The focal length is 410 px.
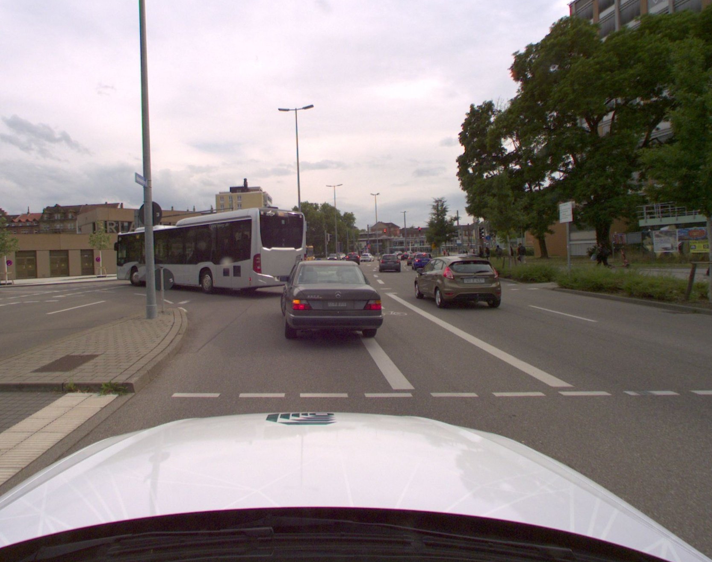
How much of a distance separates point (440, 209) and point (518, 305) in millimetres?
31684

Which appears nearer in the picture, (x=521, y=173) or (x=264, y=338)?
(x=264, y=338)

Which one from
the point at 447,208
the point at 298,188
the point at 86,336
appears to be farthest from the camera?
the point at 447,208

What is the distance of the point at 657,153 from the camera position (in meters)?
12.4

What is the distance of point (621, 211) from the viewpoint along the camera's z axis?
31.7 m

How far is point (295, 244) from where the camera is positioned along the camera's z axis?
15.2m

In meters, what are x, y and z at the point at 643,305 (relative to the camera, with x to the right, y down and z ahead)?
(7.56, 0.60, 12.56)

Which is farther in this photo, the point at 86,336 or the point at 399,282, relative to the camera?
the point at 399,282

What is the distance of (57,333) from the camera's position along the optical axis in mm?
7589

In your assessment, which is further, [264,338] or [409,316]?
[409,316]

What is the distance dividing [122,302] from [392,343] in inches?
402

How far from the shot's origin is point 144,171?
8924 millimetres

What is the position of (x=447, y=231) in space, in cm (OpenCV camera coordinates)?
(836, -482, 4185)

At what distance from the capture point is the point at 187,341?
281 inches

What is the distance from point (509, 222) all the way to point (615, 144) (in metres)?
14.8

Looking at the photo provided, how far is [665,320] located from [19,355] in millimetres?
12073

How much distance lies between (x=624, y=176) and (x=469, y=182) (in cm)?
1275

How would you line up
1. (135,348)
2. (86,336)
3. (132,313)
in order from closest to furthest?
1. (135,348)
2. (86,336)
3. (132,313)

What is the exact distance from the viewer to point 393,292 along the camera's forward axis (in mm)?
16664

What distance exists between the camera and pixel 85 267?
41.6 m

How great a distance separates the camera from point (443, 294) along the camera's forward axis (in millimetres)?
11615

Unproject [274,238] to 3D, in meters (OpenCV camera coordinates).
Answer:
(-2.99, -1.52, 14.36)

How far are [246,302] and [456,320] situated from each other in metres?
6.59
